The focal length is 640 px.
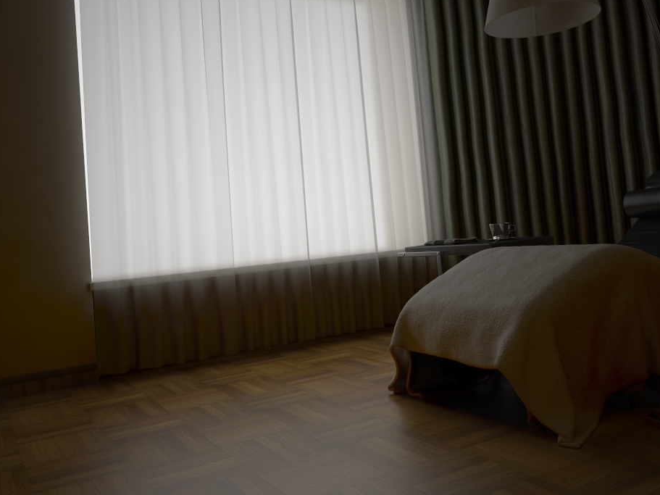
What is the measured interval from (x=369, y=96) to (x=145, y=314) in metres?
1.84

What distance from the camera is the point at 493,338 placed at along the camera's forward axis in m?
1.96

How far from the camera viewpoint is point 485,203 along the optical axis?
3.94m

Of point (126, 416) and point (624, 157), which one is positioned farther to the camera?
point (624, 157)

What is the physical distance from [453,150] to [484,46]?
669 millimetres

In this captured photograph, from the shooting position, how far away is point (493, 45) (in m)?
3.93

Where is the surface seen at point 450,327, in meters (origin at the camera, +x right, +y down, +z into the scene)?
(0.39, 0.26, 2.13)

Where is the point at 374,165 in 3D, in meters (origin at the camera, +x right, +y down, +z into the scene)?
(0.27, -0.50, 3.88)

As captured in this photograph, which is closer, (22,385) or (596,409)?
(596,409)

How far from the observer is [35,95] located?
9.76 feet

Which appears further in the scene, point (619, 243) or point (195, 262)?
point (195, 262)

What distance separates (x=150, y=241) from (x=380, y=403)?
1.44m

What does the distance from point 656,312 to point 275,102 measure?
2.21 m

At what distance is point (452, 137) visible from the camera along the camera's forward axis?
4.03 metres

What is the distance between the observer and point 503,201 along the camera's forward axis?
3.89 meters

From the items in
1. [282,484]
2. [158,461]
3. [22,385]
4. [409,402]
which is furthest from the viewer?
[22,385]

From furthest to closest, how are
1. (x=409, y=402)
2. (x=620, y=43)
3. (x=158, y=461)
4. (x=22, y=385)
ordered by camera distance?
1. (x=620, y=43)
2. (x=22, y=385)
3. (x=409, y=402)
4. (x=158, y=461)

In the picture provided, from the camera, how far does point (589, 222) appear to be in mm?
3896

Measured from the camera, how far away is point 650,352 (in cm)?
209

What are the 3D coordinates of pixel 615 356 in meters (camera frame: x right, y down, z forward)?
(0.89, 0.34, 2.04)

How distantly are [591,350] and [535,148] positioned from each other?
2.22m

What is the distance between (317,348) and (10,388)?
1.51 meters

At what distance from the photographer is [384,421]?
2.14 meters
